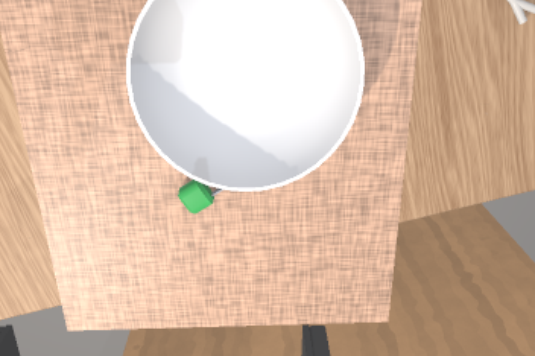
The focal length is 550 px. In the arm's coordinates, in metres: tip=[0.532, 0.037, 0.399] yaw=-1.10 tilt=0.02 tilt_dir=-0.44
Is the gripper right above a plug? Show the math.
Plug: at (196, 195)
Where the gripper would land: (218, 78)
Error right in the image: about -0.020 m
Error up in the image: about -0.092 m
Image right, in the arm's axes = (cos(yaw), sin(yaw)) = (cos(-1.10), sin(-1.10)) = (0.454, -0.891)
Image up, in the arm's axes = (-sin(yaw), cos(yaw)) = (0.891, 0.454)
Move = error right * image right + error up * image up = -0.020 * (0.454, -0.891) + (-0.092) * (0.891, 0.454) = (-0.091, -0.024) m
Goal = tip + move = (0.532, 0.037) + (-0.091, -0.024) = (0.441, 0.013) m
Length of the move = sqrt((-0.091)^2 + (-0.024)^2) = 0.094 m
Lined up (within 0.02 m)? 0.094 >= 0.02, so no
